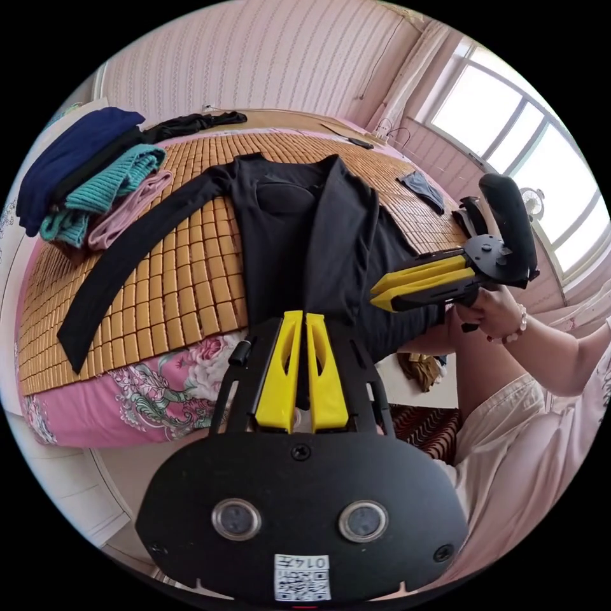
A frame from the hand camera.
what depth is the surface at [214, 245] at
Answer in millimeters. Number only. 286
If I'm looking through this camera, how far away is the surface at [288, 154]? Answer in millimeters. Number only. 523
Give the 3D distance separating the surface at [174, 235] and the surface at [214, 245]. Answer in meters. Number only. 0.095
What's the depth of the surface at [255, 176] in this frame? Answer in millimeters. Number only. 397
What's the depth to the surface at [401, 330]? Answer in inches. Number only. 13.3
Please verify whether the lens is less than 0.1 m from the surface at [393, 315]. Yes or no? No.
